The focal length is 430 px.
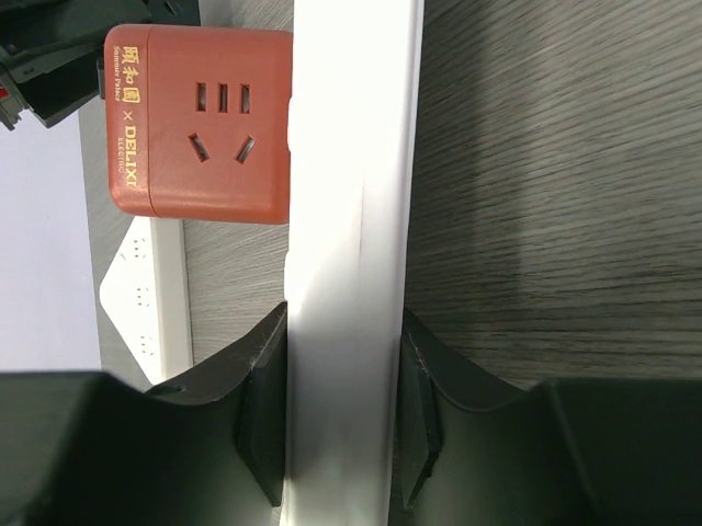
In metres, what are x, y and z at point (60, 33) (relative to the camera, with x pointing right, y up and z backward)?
(-0.147, 0.116, -0.215)

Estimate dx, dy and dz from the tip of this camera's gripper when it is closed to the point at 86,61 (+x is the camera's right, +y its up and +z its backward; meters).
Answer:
(-0.168, 0.146, -0.122)

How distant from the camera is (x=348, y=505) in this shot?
0.111m

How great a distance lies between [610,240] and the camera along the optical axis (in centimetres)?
11.5

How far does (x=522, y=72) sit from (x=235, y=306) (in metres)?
0.234

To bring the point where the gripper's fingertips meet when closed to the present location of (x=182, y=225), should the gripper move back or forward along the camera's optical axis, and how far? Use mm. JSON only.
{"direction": "forward", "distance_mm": 220}

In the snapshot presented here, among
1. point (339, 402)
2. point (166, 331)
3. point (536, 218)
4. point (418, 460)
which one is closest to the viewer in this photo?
point (418, 460)

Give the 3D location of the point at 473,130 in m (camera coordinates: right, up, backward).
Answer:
(0.041, 0.045, -0.146)

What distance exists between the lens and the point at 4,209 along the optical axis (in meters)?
0.711

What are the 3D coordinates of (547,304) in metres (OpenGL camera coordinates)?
(0.059, -0.013, -0.130)

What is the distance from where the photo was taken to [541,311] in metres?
0.132

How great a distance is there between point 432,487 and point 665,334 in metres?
0.078

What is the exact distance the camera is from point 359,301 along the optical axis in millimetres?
106

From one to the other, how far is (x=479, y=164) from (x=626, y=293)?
0.060 m

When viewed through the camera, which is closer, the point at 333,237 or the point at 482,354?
the point at 333,237

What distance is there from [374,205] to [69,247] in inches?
32.82

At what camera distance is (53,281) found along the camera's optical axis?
74.0 cm

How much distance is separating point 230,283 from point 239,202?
0.191 m

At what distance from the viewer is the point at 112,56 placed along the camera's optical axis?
0.382 feet

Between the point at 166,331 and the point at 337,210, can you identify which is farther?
the point at 166,331

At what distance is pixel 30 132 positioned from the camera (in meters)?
0.743

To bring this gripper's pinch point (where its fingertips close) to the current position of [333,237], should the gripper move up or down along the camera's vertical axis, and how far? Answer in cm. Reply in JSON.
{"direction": "up", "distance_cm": 2.4}

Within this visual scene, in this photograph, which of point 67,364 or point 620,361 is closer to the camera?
point 620,361

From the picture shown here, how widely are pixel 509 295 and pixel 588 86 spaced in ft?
0.213

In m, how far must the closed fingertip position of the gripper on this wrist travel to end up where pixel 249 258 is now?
0.147

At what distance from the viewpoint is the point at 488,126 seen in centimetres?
14.1

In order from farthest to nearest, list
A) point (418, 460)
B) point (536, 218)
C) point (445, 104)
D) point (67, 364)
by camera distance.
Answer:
point (67, 364) > point (445, 104) > point (536, 218) > point (418, 460)
